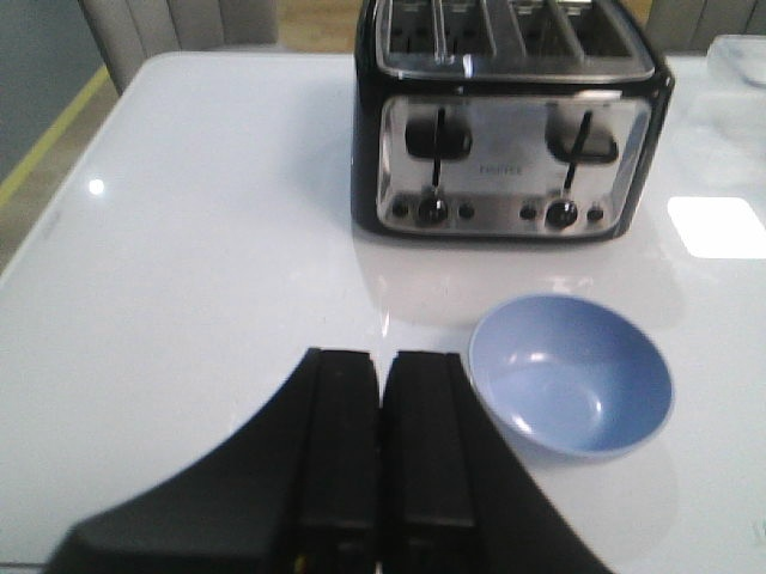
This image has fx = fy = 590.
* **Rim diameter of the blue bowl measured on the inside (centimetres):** 12.2 centimeters
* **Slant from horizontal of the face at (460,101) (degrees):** 88 deg
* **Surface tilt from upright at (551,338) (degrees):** 31 deg
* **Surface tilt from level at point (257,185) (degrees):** 0 deg
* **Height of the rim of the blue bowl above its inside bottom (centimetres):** 5.0 centimeters
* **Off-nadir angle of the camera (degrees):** 43 deg
